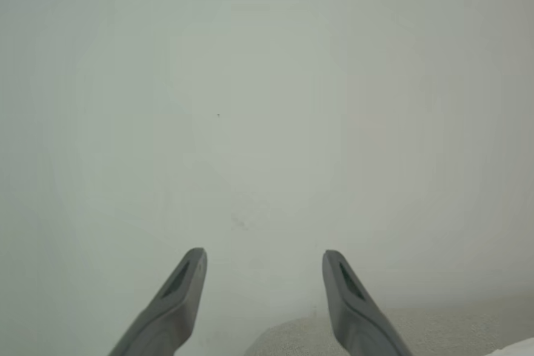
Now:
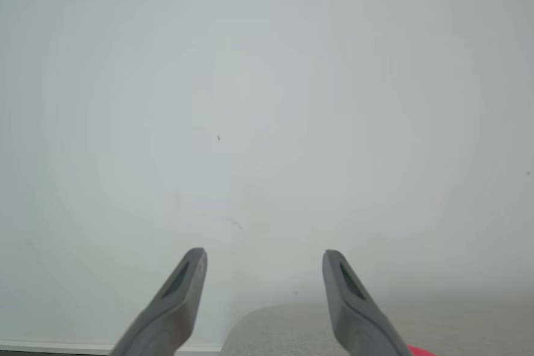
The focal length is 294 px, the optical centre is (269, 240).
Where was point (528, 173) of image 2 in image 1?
[513, 134]
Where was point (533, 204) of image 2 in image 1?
[522, 168]
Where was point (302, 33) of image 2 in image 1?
out of view
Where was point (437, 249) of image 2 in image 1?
[434, 228]
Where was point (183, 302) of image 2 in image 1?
on the gripper
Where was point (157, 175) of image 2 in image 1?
[98, 152]
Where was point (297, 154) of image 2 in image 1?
[273, 118]
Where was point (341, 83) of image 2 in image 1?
[318, 34]
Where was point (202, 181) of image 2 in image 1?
[157, 157]
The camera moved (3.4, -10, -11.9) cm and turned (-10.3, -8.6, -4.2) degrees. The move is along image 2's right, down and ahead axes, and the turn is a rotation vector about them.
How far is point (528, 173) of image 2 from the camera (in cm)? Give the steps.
Same point in image 1: (513, 134)
Lens distortion: too large to triangulate
Depth by eye ≈ 47.6 cm
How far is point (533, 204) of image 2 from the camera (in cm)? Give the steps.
Same point in image 1: (522, 168)
Lens distortion: too large to triangulate
Depth by eye ≈ 50.0 cm
